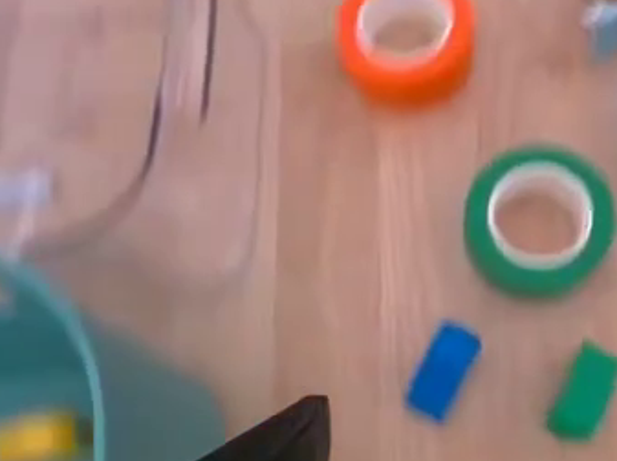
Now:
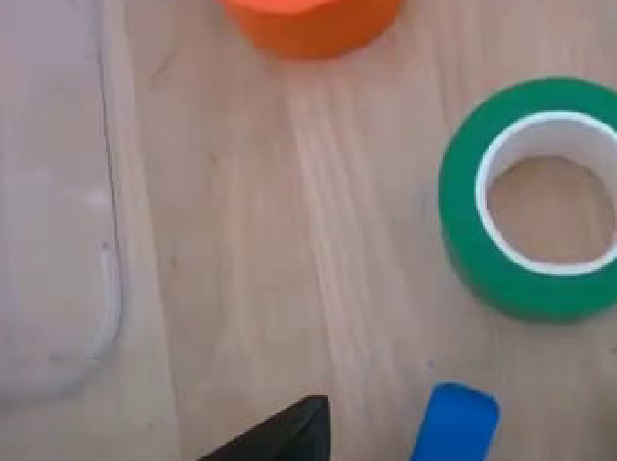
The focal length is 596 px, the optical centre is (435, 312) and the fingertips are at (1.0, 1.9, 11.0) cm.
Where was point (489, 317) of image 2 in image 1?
[484, 286]
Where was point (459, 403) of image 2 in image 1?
[456, 337]
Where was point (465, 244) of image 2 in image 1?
[477, 238]
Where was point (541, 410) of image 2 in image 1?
[507, 349]
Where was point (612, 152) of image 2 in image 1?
[576, 195]
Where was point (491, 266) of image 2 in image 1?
[490, 254]
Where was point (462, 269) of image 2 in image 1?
[471, 254]
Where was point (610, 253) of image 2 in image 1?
[566, 258]
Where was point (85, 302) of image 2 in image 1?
[225, 238]
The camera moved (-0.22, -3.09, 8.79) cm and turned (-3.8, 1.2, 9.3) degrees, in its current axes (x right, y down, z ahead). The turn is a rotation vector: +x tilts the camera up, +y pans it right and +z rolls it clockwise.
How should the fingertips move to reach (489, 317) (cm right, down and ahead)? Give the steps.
Match in image 1: (484, 286)
Lens distortion: small
With the camera's turn undone = (484, 286) rotated by (3.8, -1.2, -9.3) degrees = (464, 240)
Parallax in y = 240 − 317 = -77 px
Pixels from centre = 240 − 312 = -72 px
Depth = (focal length × move down − pixels from centre × move ahead) ÷ parallax = (596 × (-3.09) − (-72) × 8.79) ÷ (-77) = (-1841.64 − (-632.88)) ÷ (-77) = -1208.76 ÷ (-77) = 15.7 cm
Right of the camera = (x − centre x) × depth ÷ focal length = (489 − 435) × 15.7 ÷ 596 = 1.4 cm
Down from the camera = (y − centre y) × depth ÷ focal length = (317 − 312) × 15.7 ÷ 596 = 0.1 cm
Offset = (right, down, depth) − fingertips = (1.4, 0.1, 15.7) − (1.0, 1.9, 11.0) = (0.4, -1.8, 4.7) cm
Between the fingers? no
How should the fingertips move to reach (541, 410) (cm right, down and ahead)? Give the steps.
Match in image 1: (507, 349)
Lens distortion: small
With the camera's turn undone = (507, 349) rotated by (3.8, -1.2, -9.3) degrees = (496, 298)
Parallax in y = 298 − 410 = -112 px
Pixels from centre = 298 − 312 = -14 px
Depth = (focal length × move down − pixels from centre × move ahead) ÷ parallax = (596 × (-3.09) − (-14) × 8.79) ÷ (-112) = (-1841.64 − (-123.06)) ÷ (-112) = -1718.58 ÷ (-112) = 15.3 cm
Right of the camera = (x − centre x) × depth ÷ focal length = (541 − 435) × 15.3 ÷ 596 = 2.7 cm
Down from the camera = (y − centre y) × depth ÷ focal length = (410 − 312) × 15.3 ÷ 596 = 2.5 cm
Offset = (right, down, depth) − fingertips = (2.7, 2.5, 15.3) − (1.0, 1.9, 11.0) = (1.7, 0.6, 4.3) cm
Between the fingers? no
